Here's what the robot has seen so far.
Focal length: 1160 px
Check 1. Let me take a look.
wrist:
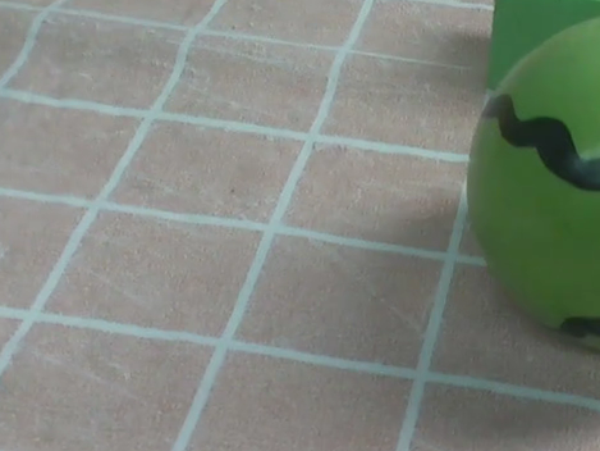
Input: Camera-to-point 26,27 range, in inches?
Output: approx. 14.9 in
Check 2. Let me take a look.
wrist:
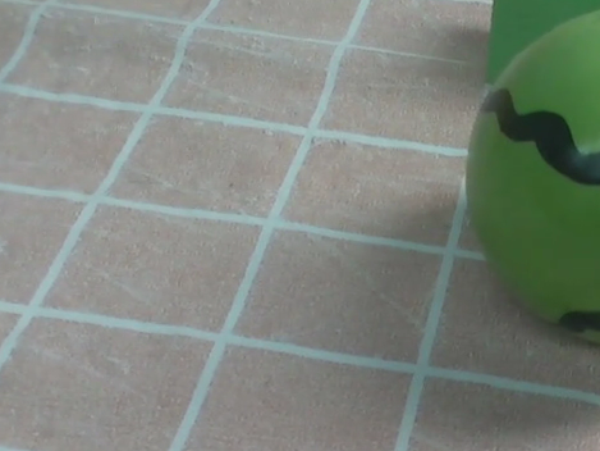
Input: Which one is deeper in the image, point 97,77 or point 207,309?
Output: point 97,77
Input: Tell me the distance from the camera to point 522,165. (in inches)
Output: approx. 9.2 in
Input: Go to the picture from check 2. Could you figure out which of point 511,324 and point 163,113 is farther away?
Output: point 163,113
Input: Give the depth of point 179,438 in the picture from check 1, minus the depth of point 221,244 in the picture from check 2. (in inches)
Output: -1.6 in
